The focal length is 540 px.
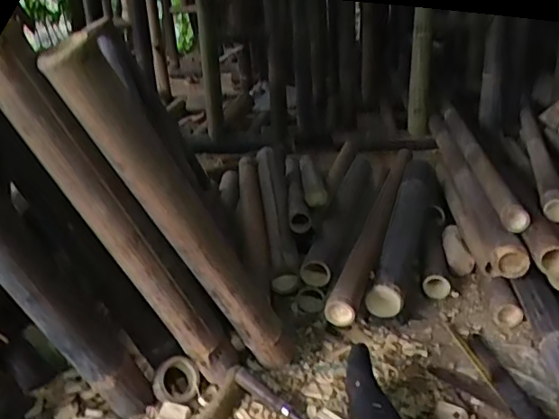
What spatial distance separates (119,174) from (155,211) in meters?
0.069

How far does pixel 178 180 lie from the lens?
0.710 metres

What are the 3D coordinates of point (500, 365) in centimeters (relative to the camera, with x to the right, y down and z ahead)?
(37.5, 26.4, 91.7)

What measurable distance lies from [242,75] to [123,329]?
2.010m

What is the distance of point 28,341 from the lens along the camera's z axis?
941 mm

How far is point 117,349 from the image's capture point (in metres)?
0.834

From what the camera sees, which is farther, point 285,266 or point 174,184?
point 285,266

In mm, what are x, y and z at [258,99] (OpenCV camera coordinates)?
(-104, -537, 2652)

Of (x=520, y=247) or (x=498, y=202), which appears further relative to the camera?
(x=498, y=202)

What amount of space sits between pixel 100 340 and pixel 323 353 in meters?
0.391

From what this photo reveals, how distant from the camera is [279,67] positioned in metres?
1.993

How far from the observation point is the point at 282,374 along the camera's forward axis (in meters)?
0.906

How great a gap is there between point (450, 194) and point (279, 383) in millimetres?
741

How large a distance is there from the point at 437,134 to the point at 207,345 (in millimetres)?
1390

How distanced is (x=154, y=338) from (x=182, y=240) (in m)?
0.212

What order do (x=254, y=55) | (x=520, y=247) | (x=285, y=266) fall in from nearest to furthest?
(x=520, y=247) < (x=285, y=266) < (x=254, y=55)

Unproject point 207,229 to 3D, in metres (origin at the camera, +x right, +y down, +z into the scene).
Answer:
(-0.101, 0.029, 0.762)

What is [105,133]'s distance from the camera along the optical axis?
64.6 cm

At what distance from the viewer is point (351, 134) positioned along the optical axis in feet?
7.008

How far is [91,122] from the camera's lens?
0.640 meters

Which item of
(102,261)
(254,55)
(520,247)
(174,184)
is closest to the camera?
(174,184)

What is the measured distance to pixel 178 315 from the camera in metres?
0.813

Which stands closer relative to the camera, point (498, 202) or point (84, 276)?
point (84, 276)
